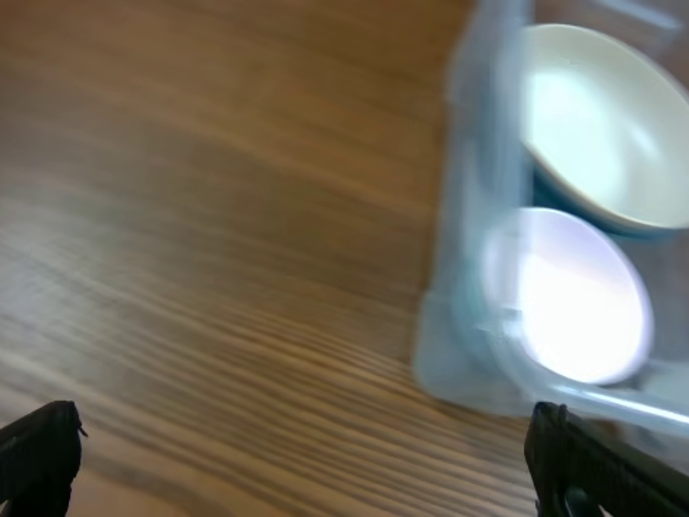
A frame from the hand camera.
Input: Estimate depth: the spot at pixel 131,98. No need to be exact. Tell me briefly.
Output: The depth is 36 cm.
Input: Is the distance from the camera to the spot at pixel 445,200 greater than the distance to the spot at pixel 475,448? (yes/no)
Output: Yes.
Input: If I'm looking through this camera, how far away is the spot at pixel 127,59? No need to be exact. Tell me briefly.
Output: About 37 cm.
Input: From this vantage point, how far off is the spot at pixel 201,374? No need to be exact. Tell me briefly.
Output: Depth: 29 cm.
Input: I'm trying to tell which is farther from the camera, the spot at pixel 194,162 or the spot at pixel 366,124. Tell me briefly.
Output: The spot at pixel 366,124 is the farther one.
